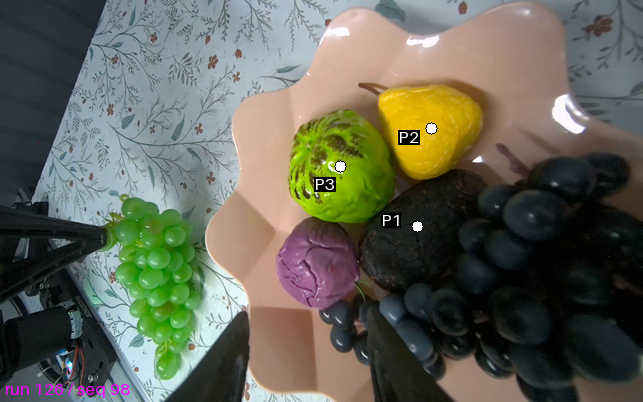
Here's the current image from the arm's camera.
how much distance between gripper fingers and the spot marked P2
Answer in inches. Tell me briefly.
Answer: approx 4.4 in
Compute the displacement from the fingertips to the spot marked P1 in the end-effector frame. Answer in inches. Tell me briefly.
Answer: About 2.5 in right, 0.5 in up and 1.9 in forward.
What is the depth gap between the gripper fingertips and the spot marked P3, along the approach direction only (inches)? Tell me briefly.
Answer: Looks like 2.2 in.
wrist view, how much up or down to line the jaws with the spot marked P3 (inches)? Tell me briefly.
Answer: The spot marked P3 is 1.8 in up.
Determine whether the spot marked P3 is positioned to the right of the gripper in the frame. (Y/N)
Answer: Y
